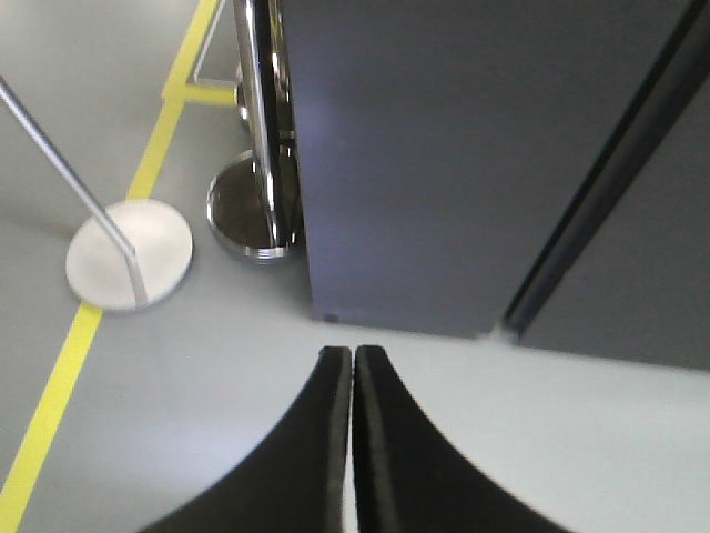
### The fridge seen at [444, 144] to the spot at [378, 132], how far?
8 cm

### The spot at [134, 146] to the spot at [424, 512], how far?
152 cm

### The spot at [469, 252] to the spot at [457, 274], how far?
7 cm

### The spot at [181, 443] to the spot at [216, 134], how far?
79 cm

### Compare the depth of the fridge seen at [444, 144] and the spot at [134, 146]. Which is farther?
The spot at [134, 146]

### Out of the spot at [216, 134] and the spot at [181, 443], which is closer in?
The spot at [181, 443]

